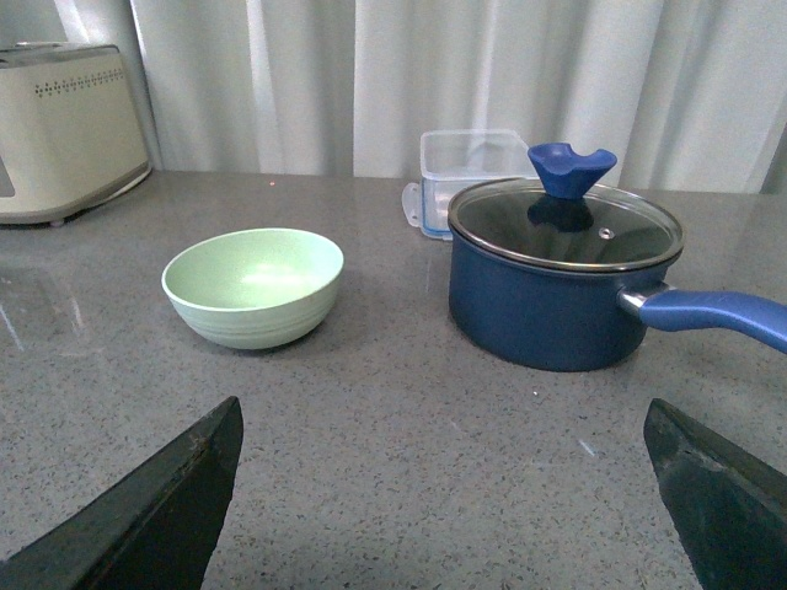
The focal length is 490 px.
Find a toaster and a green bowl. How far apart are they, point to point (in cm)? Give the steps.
Toaster: at (71, 144), depth ~ 56.0 cm
Green bowl: at (250, 289), depth ~ 41.5 cm
Gap across the image ~ 30.3 cm
Depth gap = 56.0 - 41.5 = 14.5 cm
Distance = sqrt(gap across the image**2 + depth gap**2) = sqrt(30.3**2 + 14.5**2) = 33.6 cm
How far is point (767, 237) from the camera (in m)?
0.549
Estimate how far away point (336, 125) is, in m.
0.714
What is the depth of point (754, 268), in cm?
48.8
